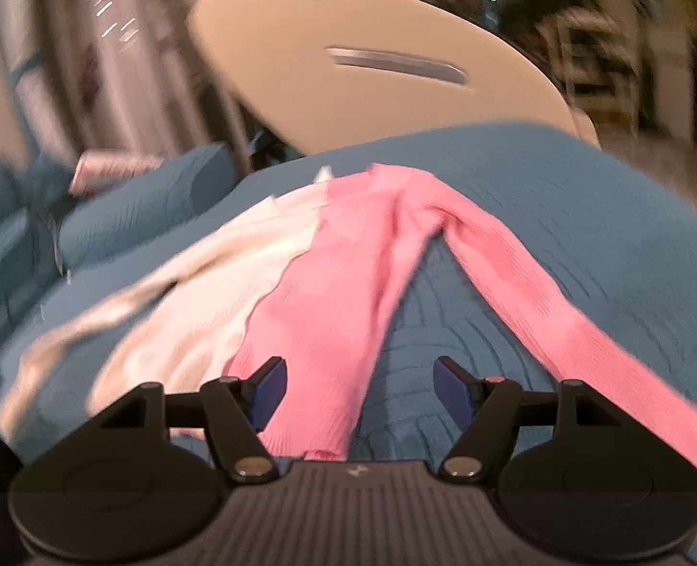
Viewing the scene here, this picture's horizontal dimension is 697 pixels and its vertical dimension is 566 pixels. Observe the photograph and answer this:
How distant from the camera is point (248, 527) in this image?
4.4 cm

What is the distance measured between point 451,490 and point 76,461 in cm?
7.2

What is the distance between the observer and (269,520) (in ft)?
0.150

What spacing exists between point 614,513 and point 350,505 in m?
0.045

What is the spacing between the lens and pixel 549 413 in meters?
0.084

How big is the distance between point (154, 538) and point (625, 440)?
0.090m

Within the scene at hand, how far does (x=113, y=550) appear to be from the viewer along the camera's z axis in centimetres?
3.3

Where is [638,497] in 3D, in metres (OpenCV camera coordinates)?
(0.050, 0.037, 0.039)

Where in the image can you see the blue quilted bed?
[569, 231]

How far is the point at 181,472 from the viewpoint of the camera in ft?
0.178

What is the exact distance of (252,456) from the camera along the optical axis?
63 millimetres

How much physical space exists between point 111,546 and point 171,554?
0.010m

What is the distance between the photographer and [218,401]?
86 mm

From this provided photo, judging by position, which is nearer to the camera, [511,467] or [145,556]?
[145,556]

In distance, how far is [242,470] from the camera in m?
0.058

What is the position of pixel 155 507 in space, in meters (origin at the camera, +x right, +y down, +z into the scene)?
(-0.032, 0.036, 0.045)
